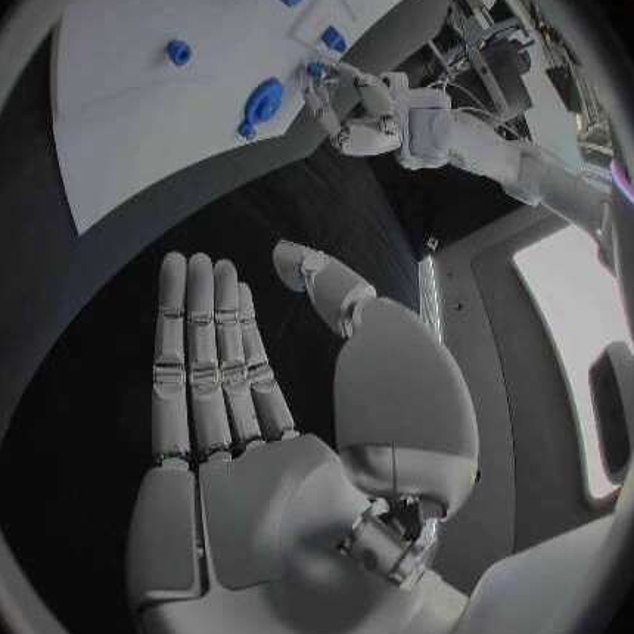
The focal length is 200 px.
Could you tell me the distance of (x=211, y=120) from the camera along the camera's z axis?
169 mm

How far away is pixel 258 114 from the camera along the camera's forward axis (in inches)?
8.37

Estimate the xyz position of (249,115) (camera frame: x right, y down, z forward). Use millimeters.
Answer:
(-85, -219, 205)

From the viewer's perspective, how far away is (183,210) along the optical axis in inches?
11.33

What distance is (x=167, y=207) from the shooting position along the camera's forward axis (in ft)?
0.785

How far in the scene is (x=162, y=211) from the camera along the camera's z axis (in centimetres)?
23.5

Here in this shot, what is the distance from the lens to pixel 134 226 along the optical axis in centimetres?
19.2

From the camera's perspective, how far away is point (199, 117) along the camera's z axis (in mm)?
149

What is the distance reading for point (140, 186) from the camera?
15.0cm

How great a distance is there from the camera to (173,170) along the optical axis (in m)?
0.181
